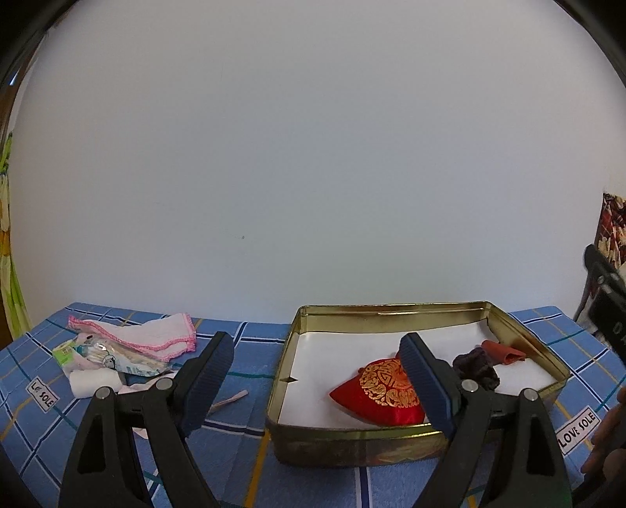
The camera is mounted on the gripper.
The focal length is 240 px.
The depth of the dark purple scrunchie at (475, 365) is 17.2 centimeters.
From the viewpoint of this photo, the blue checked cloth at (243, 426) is 17.8 centimeters away.
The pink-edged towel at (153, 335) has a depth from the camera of 28.1 centimeters.
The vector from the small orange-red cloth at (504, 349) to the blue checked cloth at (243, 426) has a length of 27.4 centimeters.
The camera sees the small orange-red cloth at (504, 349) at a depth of 18.8 centimeters.
